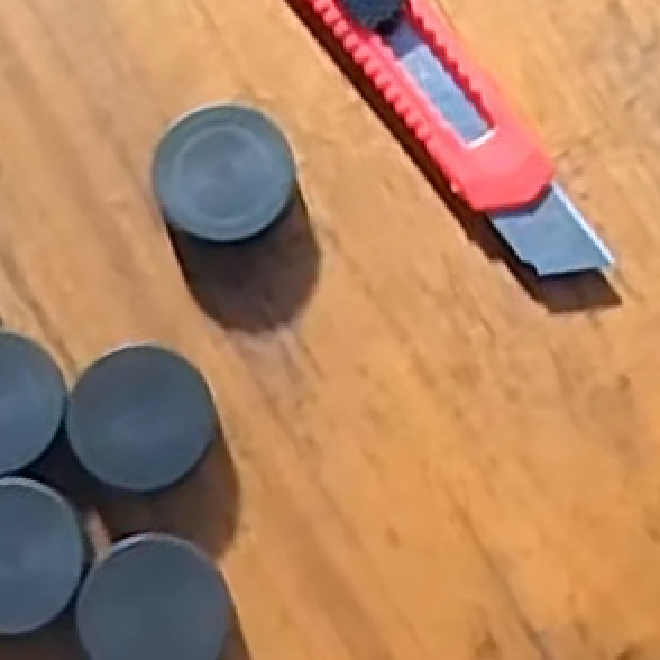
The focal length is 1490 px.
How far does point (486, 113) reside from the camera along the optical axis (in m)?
0.353

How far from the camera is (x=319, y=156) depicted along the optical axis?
0.359 m

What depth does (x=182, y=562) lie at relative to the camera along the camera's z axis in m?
0.329

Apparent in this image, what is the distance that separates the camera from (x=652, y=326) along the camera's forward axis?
1.164 ft

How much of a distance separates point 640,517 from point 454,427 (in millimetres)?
46

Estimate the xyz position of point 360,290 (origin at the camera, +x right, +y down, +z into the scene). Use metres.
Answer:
(0.007, -0.009, 0.354)

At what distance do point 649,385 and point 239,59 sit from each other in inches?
4.91

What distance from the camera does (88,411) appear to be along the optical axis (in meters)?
0.336

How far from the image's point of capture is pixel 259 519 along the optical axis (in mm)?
346

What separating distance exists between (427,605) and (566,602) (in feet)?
0.103

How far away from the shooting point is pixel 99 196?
0.356m

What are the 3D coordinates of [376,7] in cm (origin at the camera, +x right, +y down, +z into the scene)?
(1.1, -7.8, 35.5)

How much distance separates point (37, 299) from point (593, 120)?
14.1 centimetres

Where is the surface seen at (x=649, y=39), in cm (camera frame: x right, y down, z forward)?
(7.8, -7.1, 36.4)

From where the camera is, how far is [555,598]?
345mm

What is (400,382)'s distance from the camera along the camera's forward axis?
1.152 feet

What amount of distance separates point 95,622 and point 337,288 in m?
0.094

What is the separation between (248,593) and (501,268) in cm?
9.6
